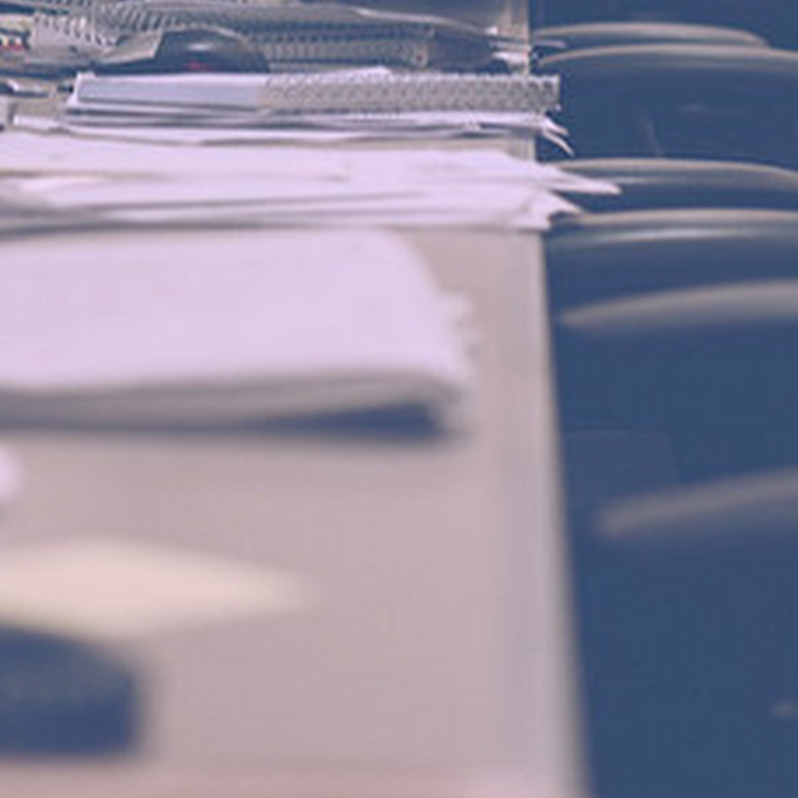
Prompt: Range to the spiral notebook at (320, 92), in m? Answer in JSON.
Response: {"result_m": 2.22}

